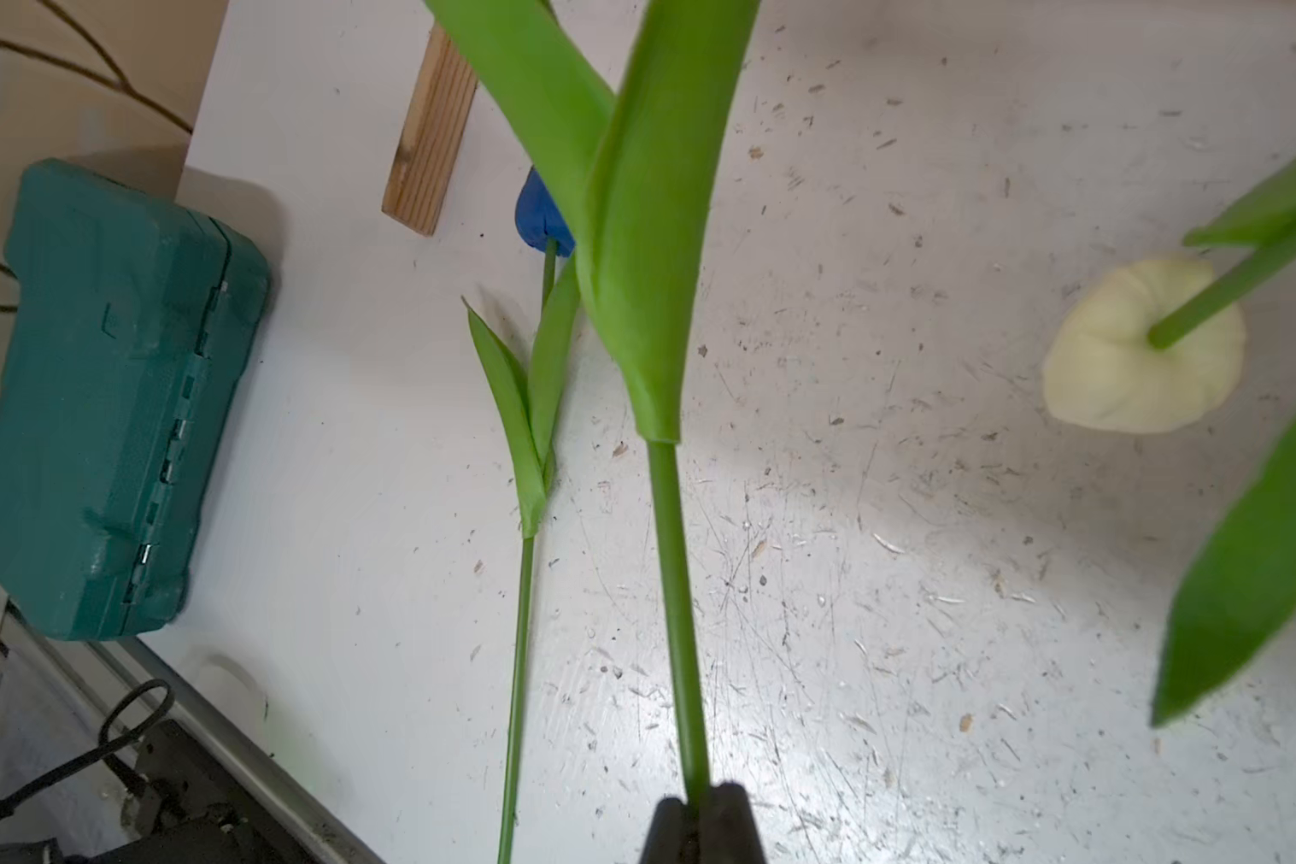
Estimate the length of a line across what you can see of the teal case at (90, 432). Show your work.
True size ~ 24.0 cm
Endpoints: (37, 627), (155, 199)
Size in pixels = sqrt((155 - 37)**2 + (627 - 199)**2) = 444 px
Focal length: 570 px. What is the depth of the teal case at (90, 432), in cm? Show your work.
Distance from the camera = focal length * true size / size in pixels = 570 * 24.0 / 444 = 30.8 cm
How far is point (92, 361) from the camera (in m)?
0.331
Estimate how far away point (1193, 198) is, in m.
0.190
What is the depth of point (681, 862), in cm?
8.0
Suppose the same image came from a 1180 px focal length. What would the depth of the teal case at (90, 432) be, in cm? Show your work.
Distance from the camera = focal length * true size / size in pixels = 1180 * 24.0 / 444 = 63.8 cm
